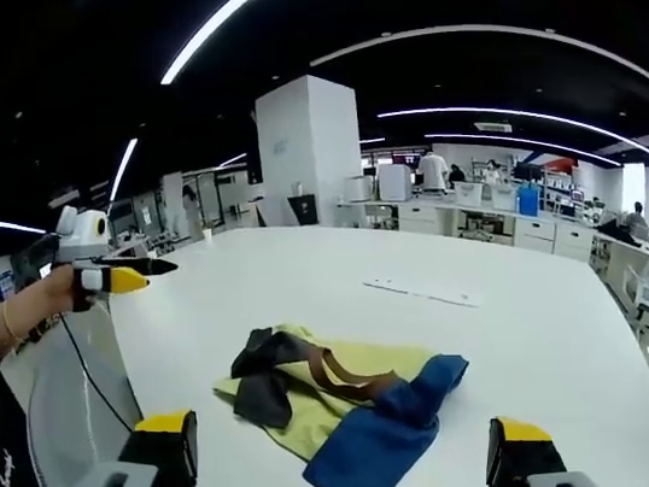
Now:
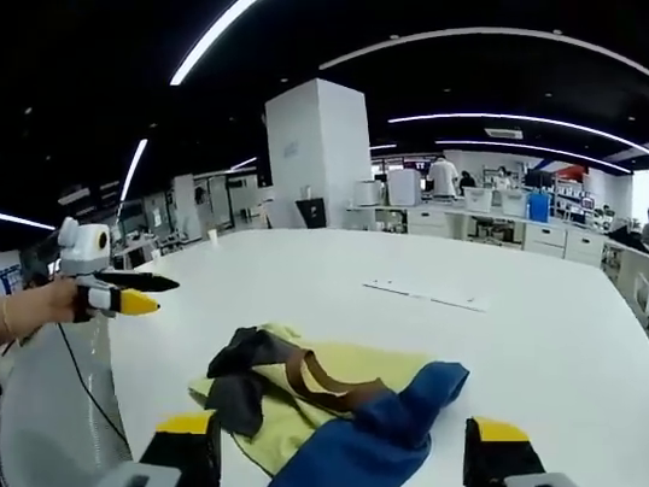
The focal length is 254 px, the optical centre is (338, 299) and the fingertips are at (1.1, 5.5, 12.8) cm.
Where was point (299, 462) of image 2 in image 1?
[330, 447]
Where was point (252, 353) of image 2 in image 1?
[274, 353]
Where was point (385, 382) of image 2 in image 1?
[398, 373]
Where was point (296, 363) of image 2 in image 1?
[317, 360]
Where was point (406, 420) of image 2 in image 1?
[418, 405]
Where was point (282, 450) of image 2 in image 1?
[314, 438]
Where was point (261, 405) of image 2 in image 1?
[288, 400]
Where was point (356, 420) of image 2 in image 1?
[376, 407]
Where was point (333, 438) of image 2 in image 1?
[358, 424]
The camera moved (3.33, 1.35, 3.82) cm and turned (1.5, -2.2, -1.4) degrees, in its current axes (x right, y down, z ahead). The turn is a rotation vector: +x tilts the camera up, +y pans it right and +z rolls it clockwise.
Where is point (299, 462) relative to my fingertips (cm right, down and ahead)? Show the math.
In image 1: (330, 447)
Lens distortion: too large to triangulate
Depth by eye ≈ 19.5 cm
Right of the camera ≈ -3.6 cm
Down from the camera ≈ 14.8 cm
From the fingertips = (right, down, depth) − fingertips = (-3.6, 14.8, 19.5) − (1.1, 5.5, 12.8) = (-4.7, 9.3, 6.7) cm
Would the fingertips close on that exact spot? no
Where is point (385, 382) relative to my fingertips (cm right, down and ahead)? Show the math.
In image 1: (398, 373)
Lens distortion: small
Corrected for the turn = (398, 373) rotated by (-1.5, 2.2, 1.4) degrees = (407, 383)
Parallax in x = 407 − 385 = 22 px
Pixels from centre = 407 − 338 = 69 px
Depth = (focal length × move right − pixels from centre × move ahead) / parallax = (254 × 3.33 − 69 × 3.82) / 22 = (845.82 − 263.58) / 22 = 582.24 / 22 = 26.5 cm
Right of the camera ≈ 5.1 cm
Down from the camera ≈ 9.1 cm
From the fingertips = (right, down, depth) − fingertips = (5.1, 9.1, 26.5) − (1.1, 5.5, 12.8) = (4.0, 3.6, 13.7) cm
Would the fingertips close on that exact spot? no
